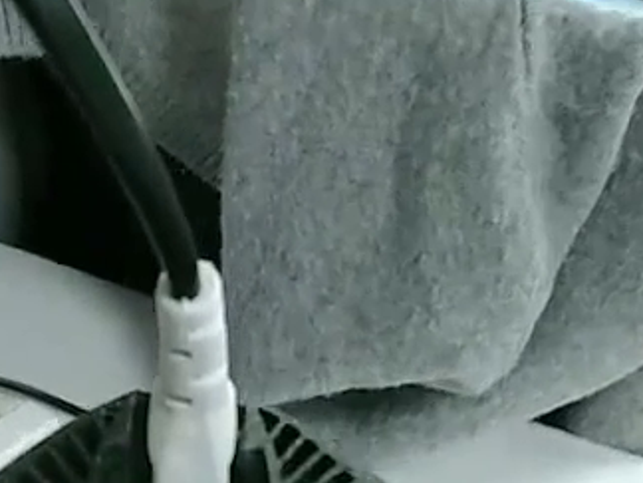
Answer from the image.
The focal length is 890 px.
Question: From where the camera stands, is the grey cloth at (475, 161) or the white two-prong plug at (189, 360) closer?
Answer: The white two-prong plug, it seems.

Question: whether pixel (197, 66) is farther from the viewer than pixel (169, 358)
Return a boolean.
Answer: True

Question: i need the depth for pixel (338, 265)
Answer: Roughly 39.3 cm.

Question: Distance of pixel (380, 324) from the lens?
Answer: Roughly 38.9 cm.

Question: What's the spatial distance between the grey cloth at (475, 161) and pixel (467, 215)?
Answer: That's roughly 2.2 cm.

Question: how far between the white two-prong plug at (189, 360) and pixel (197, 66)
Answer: It comes to 34.3 cm.

